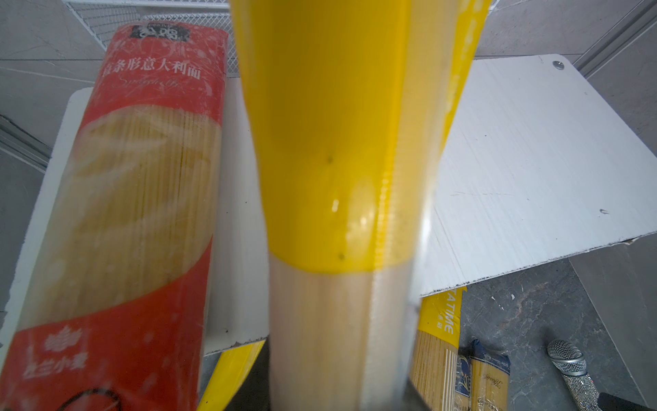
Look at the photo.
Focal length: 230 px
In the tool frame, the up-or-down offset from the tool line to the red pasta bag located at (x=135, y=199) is 3.3 cm up.
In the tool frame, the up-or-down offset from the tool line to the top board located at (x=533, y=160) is 2.3 cm up.
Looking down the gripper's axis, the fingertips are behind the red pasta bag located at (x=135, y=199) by 4.6 cm.
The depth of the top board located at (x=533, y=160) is 20.1 cm.
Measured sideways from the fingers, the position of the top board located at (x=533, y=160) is 18.2 cm right.
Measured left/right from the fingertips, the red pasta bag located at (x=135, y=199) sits 9.9 cm left.
